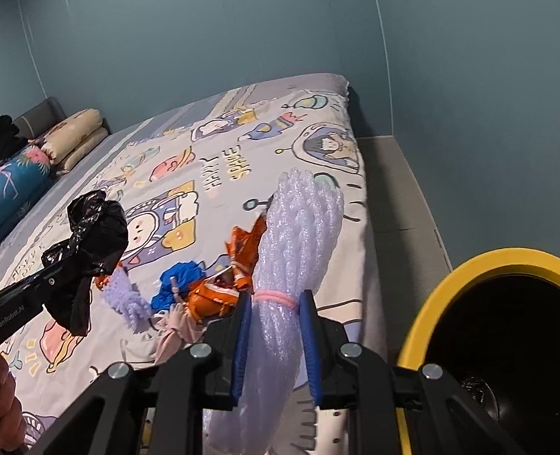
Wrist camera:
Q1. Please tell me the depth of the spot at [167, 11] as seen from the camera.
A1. roughly 46.5 in

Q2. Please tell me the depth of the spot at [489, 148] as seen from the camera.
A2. roughly 18.5 in

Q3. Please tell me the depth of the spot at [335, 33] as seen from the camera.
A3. roughly 48.0 in

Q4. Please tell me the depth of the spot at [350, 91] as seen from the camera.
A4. roughly 56.7 in

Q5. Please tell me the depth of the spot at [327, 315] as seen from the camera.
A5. roughly 11.5 in

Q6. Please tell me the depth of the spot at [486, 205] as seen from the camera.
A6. roughly 20.8 in

